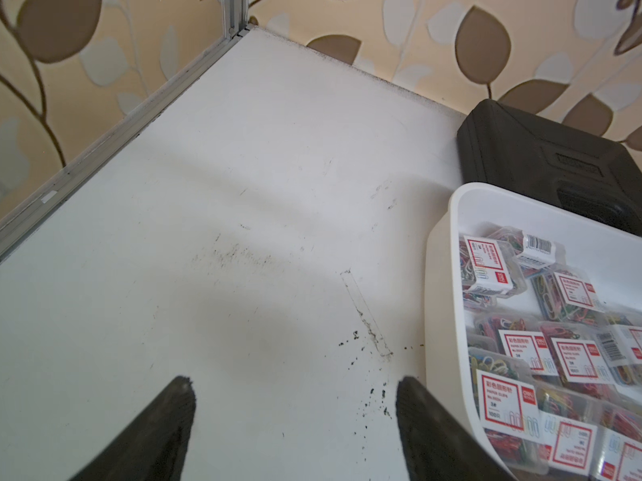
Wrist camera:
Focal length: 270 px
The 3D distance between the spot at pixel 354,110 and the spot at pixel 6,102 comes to 41.1 cm.
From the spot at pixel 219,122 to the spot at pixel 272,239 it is 18.1 cm.
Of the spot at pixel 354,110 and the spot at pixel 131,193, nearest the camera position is the spot at pixel 131,193.
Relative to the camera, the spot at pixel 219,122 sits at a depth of 34.8 cm.
